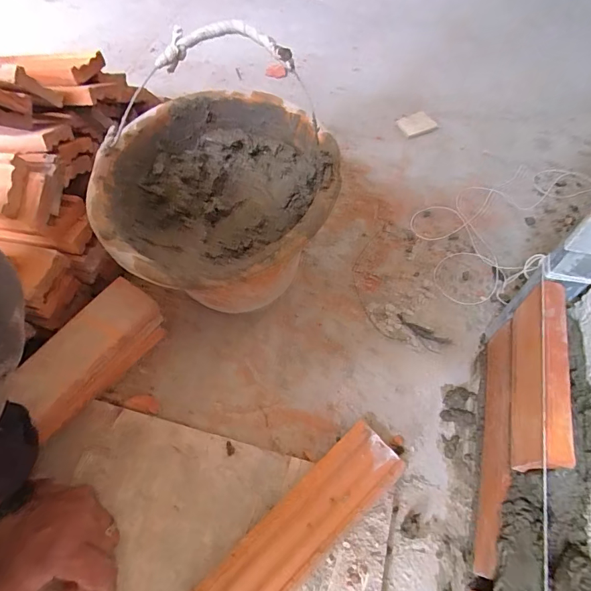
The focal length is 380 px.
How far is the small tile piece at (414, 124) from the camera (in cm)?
66.4
